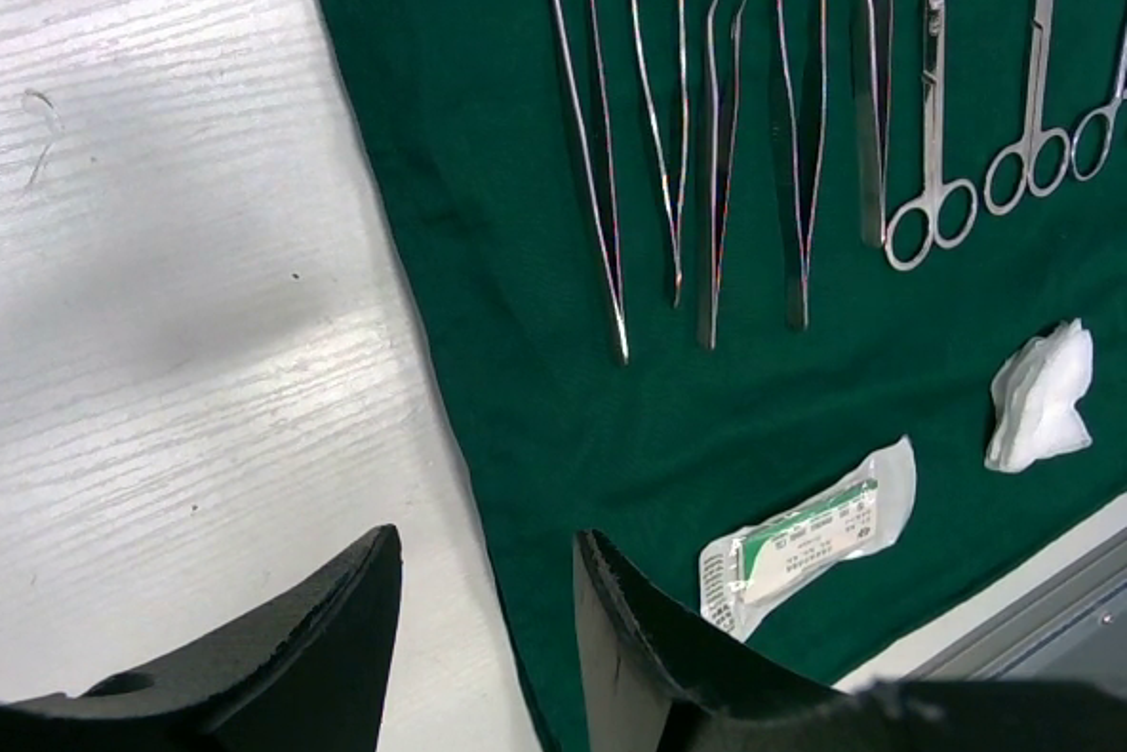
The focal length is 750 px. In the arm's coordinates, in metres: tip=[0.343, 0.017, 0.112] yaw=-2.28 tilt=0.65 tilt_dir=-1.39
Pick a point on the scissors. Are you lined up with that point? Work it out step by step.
Scissors: at (939, 191)
Going straight down, the gripper lands at: (366, 403)
Error right in the image ~ 0.241 m
Error up in the image ~ 0.059 m
Image right, in the arm's axes = (cos(yaw), sin(yaw)) = (cos(-2.28), sin(-2.28)) = (-0.651, -0.759)
Image up, in the arm's axes = (-sin(yaw), cos(yaw)) = (0.759, -0.651)
Move = error right * image right + error up * image up = 0.241 * (-0.651, -0.759) + 0.059 * (0.759, -0.651) = (-0.112, -0.221) m
New position = tip + move = (0.343, 0.017) + (-0.112, -0.221) = (0.231, -0.204) m
Length of the move = sqrt((-0.112)**2 + (-0.221)**2) = 0.248 m
Lined up (within 0.02 m)? 0.248 >= 0.02, so no
